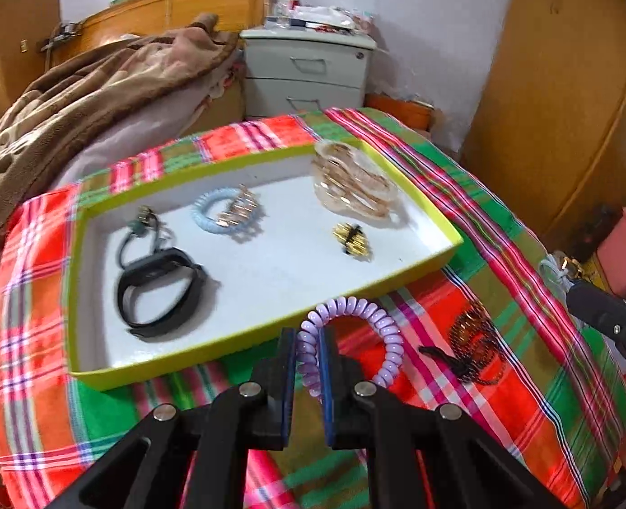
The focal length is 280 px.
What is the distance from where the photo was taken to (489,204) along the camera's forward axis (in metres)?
0.284

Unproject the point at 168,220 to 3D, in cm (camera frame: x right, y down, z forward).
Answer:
(-12.3, -2.9, 21.3)

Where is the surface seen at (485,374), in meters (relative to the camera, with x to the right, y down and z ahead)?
(0.126, 0.086, 0.159)

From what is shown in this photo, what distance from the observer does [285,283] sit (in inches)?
7.39

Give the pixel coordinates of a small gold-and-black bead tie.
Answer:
[351, 237]

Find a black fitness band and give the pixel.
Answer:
(159, 291)

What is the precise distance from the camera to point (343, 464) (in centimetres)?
12.0

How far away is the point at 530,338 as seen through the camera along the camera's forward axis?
0.585 feet

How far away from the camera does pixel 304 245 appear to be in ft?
0.690

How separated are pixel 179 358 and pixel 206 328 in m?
0.036

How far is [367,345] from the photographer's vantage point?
16.8 cm

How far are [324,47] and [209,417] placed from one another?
884 mm

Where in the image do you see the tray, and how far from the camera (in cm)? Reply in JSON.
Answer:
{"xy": [238, 346], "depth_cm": 14.3}

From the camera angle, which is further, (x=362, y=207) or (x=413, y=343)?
(x=362, y=207)

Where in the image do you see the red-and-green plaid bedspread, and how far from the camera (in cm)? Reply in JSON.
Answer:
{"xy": [513, 242], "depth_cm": 24.9}

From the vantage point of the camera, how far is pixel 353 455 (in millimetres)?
123

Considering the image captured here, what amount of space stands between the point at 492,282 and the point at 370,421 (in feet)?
0.672

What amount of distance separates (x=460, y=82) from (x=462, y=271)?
1.284 metres

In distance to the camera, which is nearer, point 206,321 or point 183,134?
point 206,321

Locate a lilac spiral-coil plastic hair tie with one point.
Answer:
(348, 336)

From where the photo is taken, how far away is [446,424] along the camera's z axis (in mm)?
59

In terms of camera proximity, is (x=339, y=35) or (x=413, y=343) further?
(x=339, y=35)
